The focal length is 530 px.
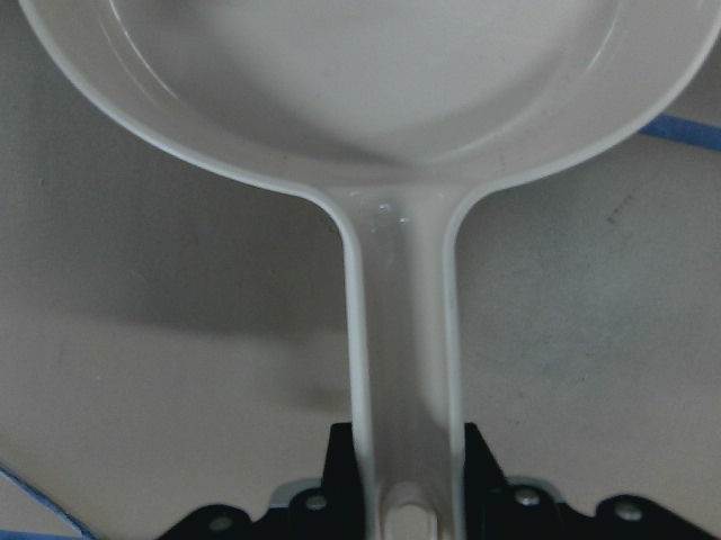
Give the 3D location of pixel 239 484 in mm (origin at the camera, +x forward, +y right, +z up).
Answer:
(250, -62, -102)

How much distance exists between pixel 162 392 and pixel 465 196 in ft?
0.547

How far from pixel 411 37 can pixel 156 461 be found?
0.212m

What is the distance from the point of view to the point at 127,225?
0.214m

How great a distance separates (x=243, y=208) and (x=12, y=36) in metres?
0.102

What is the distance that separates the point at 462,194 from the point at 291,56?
3.17 inches

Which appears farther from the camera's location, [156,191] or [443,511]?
[156,191]

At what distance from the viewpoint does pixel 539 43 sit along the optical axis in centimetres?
18.2

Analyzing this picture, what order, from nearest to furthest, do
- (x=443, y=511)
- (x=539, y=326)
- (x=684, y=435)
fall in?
(x=443, y=511) → (x=539, y=326) → (x=684, y=435)

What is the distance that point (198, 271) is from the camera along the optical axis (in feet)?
0.729

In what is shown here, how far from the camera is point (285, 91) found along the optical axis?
178mm

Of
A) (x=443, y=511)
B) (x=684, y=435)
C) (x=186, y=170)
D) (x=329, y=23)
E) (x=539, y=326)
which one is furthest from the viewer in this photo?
(x=684, y=435)

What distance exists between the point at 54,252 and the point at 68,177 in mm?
32

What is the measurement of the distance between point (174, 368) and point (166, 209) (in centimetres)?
7.0

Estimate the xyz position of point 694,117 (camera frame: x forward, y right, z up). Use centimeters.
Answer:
(22.9, 14.2, 6.6)

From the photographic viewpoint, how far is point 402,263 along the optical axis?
142 mm

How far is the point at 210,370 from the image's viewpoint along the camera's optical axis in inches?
9.20

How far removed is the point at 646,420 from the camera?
0.873 feet

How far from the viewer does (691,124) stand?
22.9 centimetres

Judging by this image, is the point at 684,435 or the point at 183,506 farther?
the point at 684,435

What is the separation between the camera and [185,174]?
213 millimetres

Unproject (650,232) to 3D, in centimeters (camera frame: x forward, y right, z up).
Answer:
(24.0, 12.8, 1.7)

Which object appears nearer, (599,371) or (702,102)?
(702,102)
